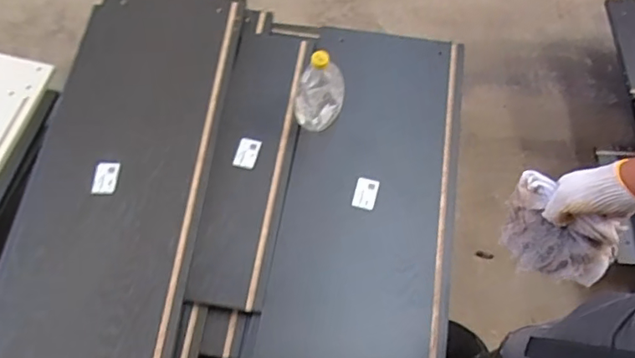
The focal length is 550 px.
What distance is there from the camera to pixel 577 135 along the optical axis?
1.526 meters

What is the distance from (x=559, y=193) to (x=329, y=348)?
0.463m

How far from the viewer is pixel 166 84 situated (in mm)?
1173

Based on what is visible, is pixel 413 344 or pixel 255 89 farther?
pixel 255 89

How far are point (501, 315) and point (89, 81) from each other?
106.5 centimetres

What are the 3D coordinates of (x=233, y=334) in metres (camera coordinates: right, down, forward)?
(-0.145, 0.271, 0.950)

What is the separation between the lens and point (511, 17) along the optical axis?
5.825 ft

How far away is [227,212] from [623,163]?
0.645 metres

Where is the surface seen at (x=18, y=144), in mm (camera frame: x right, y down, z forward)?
(-724, -84, 1327)

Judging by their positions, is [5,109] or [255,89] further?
[5,109]

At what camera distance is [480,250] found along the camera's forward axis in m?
1.384

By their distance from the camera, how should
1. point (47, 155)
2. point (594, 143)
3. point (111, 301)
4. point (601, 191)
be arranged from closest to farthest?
1. point (601, 191)
2. point (111, 301)
3. point (47, 155)
4. point (594, 143)

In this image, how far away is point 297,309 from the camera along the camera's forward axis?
0.957 metres

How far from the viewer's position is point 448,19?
5.769ft

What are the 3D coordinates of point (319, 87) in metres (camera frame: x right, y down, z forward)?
(0.003, -0.170, 1.018)

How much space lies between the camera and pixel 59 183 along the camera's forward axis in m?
1.003

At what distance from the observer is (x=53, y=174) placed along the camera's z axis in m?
1.009

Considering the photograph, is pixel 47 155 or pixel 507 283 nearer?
pixel 47 155

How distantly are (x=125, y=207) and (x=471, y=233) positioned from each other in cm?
85.7

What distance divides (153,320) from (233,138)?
37.2cm

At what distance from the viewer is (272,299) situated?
3.139 ft

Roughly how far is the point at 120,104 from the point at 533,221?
0.837m

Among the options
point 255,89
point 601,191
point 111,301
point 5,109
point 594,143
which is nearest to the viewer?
point 601,191
